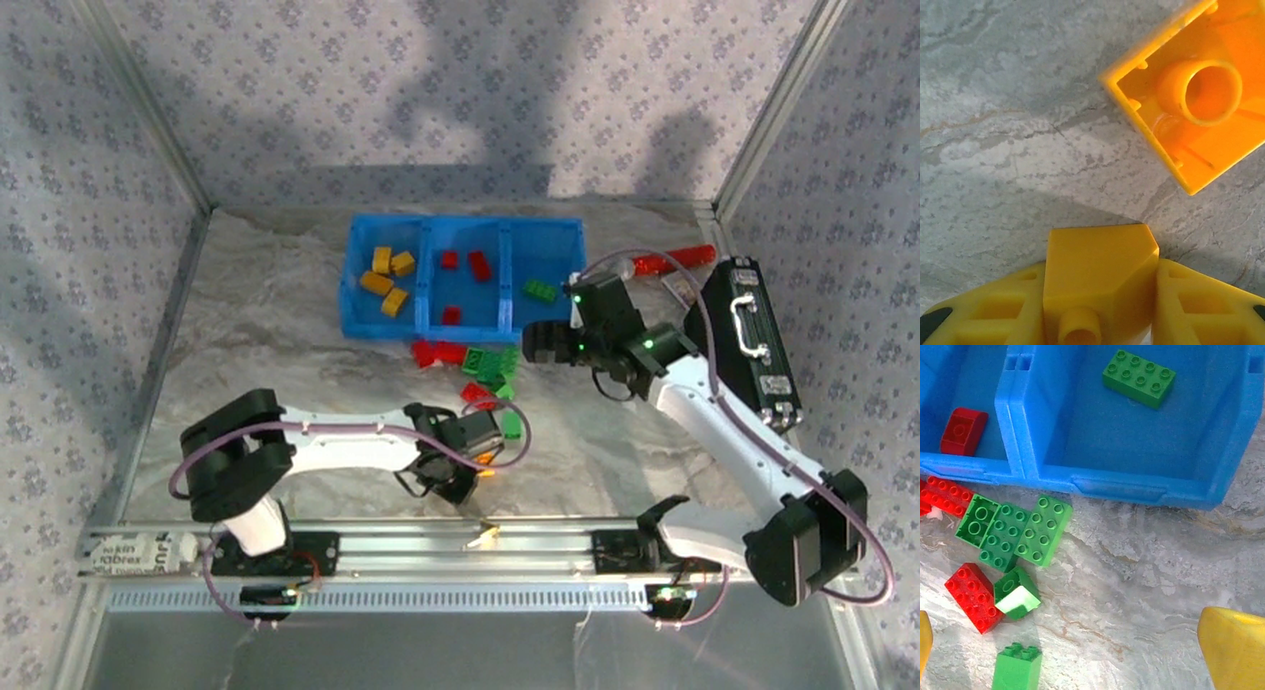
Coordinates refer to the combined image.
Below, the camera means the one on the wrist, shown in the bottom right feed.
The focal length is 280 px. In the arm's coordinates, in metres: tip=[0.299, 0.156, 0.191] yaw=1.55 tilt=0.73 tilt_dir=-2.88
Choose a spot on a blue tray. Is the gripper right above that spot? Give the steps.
Blue tray: at (1119, 483)
Going straight down, the gripper lands at: (1110, 601)
Gap right in the picture ≈ 0.017 m
Gap up in the picture ≈ 0.091 m
Picture right, in the arm's axes = (cos(yaw), sin(yaw)) = (cos(1.55), sin(1.55)) = (0.021, 1.000)
Picture up, in the arm's axes = (-sin(yaw), cos(yaw)) = (-1.000, 0.021)
Move = gap right · picture right + gap up · picture up = 0.017 · (0.021, 1.000) + 0.091 · (-1.000, 0.021) = (-0.091, 0.019) m
Goal = tip + move = (0.299, 0.156) + (-0.091, 0.019) = (0.208, 0.175) m
Length of the move = √((-0.091)² + 0.019²) = 0.093 m
Lined up (within 0.02 m)? 0.093 ≥ 0.02, so no
